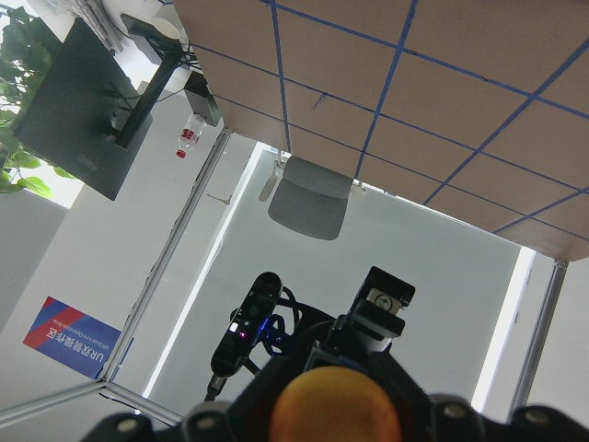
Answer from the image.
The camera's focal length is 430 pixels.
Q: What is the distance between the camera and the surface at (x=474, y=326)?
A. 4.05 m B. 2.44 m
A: B
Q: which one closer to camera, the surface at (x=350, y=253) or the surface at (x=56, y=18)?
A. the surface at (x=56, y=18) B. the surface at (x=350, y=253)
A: A
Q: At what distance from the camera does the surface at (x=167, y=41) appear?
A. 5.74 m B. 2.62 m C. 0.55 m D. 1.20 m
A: D
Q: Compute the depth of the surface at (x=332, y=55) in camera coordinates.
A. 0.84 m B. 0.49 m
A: A
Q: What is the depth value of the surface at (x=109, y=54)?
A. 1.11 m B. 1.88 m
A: A
